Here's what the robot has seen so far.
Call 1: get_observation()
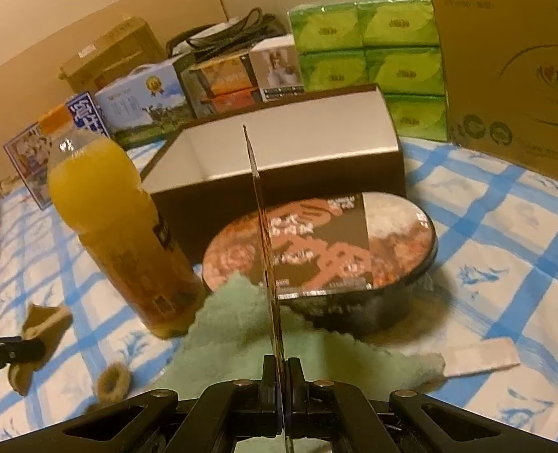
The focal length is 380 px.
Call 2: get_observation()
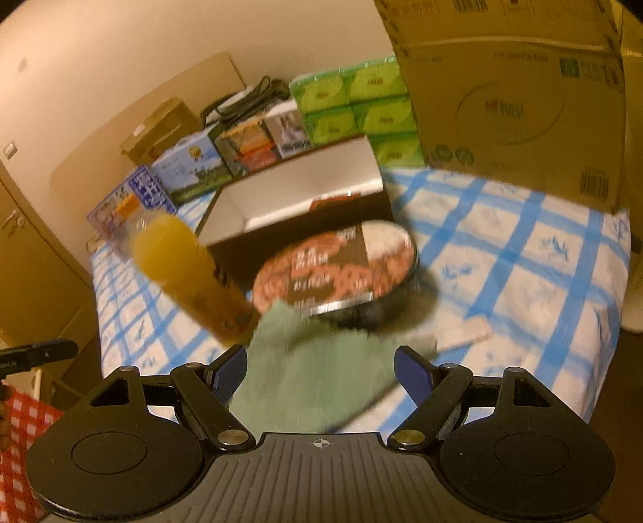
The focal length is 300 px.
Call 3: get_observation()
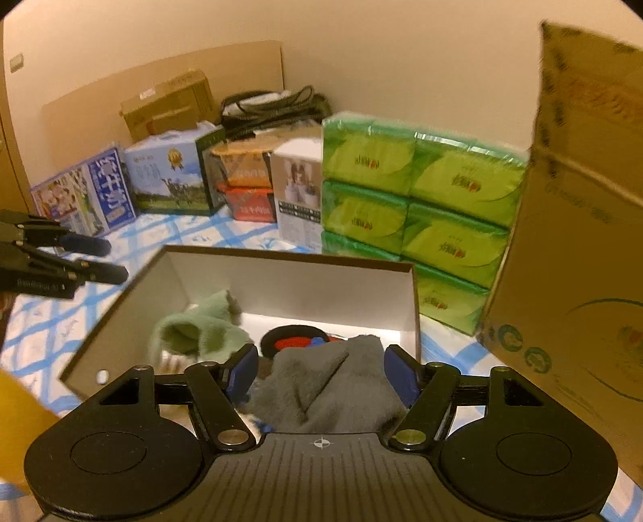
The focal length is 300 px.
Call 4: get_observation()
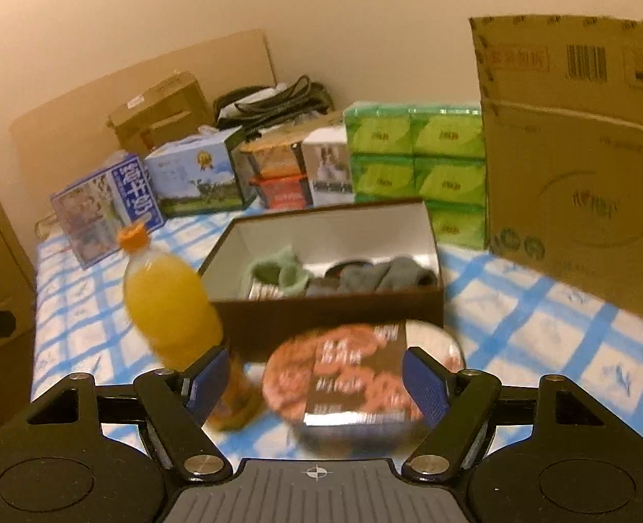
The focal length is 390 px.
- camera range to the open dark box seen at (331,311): 44.8 cm
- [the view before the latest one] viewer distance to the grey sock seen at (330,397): 26.7 cm
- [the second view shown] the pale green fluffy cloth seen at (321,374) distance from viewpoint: 32.4 cm
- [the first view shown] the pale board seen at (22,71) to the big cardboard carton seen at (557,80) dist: 184.6 cm
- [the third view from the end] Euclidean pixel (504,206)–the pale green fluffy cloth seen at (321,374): 39.4 cm
